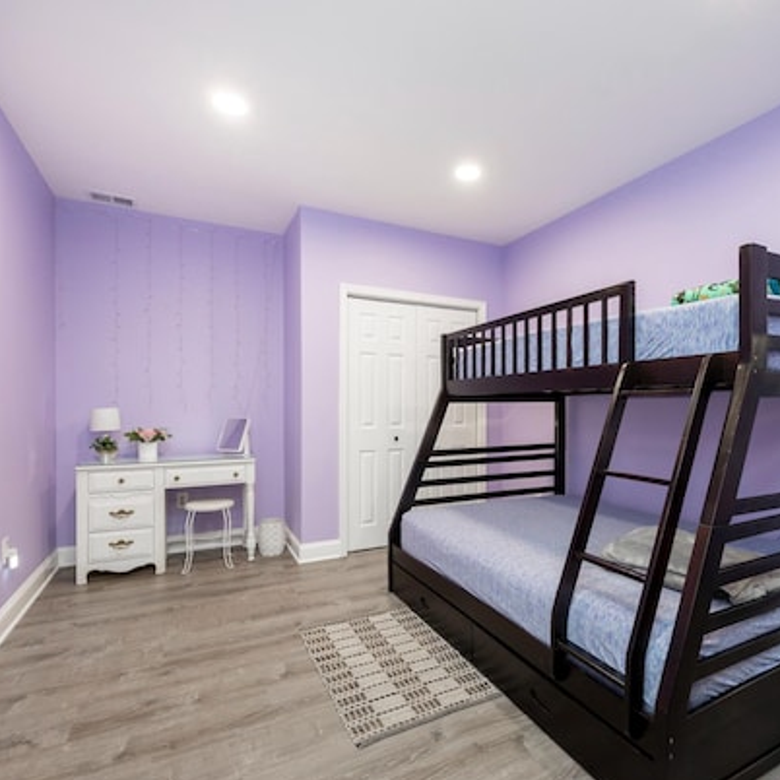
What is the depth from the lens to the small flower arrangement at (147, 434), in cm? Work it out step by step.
Opposite edges: (124, 434), (170, 435)
Real size parallel to the image plane ≈ 33.3 cm
Apparent size = √((170 - 124)² + (435 - 434)²) = 46 px
Focal length ≈ 460 px
Distance from the camera = focal length · real size / apparent size = 460 · 33.3 / 46 = 333.0 cm
